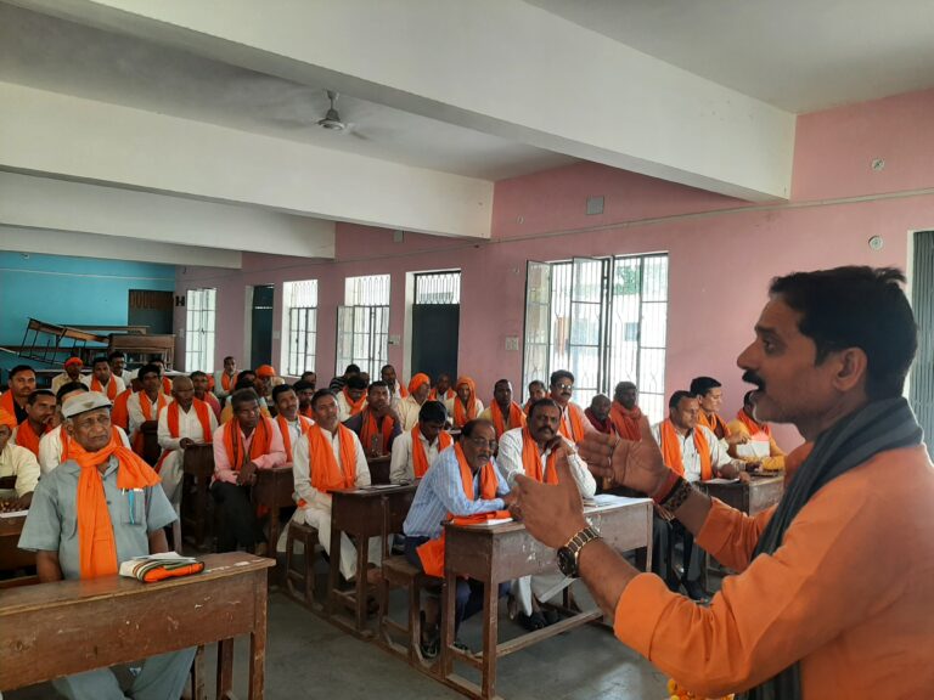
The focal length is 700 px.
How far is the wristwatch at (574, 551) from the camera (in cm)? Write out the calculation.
Edges: (589, 524), (562, 574)
Actual span: about 7.7 cm
Span in the image = sqrt((589 - 562)^2 + (574 - 524)^2) = 57 px
Depth = focal length * actual span / span in the image = 700 * 7.7 / 57 = 94.6 cm
